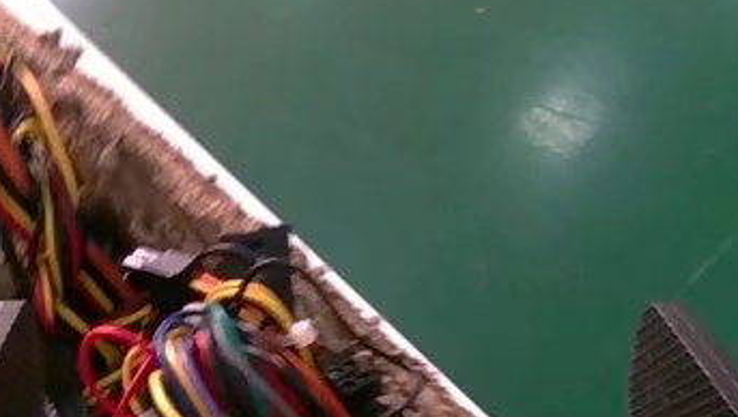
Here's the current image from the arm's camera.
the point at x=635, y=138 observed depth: 1.57 m
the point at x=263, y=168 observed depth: 1.54 m
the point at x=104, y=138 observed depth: 0.25 m
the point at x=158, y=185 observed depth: 0.24 m
